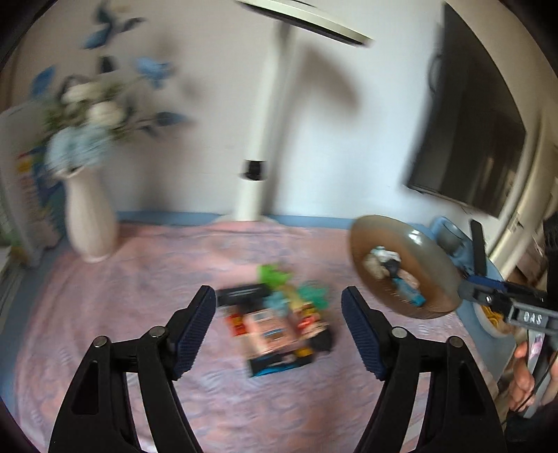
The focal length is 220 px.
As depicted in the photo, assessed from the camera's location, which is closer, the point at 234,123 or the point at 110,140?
the point at 110,140

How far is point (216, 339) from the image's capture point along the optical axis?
0.224 meters

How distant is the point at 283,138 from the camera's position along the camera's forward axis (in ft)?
1.285

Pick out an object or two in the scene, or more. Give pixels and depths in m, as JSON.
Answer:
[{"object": "white lamp post", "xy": [260, 139], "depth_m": 0.308}, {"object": "brown ribbed plate", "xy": [443, 275], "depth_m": 0.335}]

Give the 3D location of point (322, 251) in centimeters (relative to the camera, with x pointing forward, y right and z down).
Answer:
(39.0, 8.6, 3.4)

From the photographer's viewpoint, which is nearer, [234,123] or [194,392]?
[194,392]

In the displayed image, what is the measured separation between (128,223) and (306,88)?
0.422 m

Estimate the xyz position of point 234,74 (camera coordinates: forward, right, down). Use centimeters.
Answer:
(29.1, -7.3, -27.4)

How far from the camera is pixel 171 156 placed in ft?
1.175

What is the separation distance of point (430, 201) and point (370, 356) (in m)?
0.715

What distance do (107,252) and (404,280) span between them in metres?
0.526

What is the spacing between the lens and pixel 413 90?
1.144ft

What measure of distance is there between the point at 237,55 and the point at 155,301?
0.407 meters

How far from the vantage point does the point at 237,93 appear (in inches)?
12.37

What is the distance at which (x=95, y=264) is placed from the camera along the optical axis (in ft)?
0.818

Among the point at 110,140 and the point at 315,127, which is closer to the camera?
the point at 110,140

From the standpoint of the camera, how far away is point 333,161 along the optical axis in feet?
1.450

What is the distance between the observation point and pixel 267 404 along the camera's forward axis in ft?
0.562
